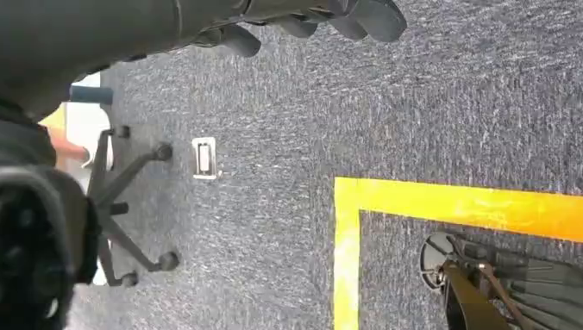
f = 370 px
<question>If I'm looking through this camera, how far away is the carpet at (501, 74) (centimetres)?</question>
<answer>61.6</answer>
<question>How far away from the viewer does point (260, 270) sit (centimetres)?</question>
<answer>103.5</answer>
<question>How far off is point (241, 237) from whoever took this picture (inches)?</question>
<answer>42.3</answer>
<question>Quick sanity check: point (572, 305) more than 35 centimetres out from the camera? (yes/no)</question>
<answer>Yes</answer>
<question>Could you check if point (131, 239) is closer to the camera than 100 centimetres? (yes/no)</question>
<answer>No</answer>
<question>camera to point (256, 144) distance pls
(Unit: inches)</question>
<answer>40.2</answer>
